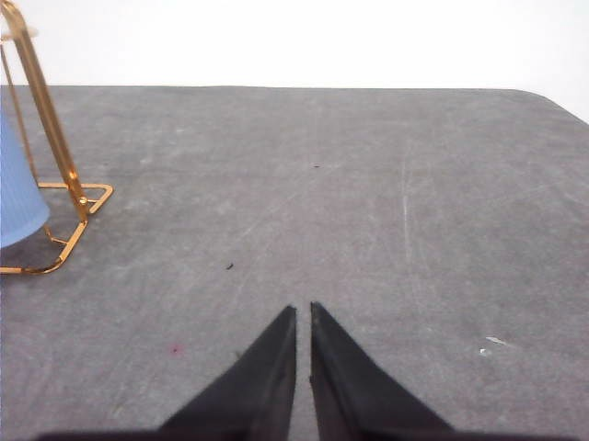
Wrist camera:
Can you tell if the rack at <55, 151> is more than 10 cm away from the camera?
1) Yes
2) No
1
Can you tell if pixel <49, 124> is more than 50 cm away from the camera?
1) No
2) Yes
1
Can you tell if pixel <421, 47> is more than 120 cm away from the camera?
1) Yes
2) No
2
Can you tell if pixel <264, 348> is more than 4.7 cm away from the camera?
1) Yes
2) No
1
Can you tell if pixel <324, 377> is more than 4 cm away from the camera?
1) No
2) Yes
2
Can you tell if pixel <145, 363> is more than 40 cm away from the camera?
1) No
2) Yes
1
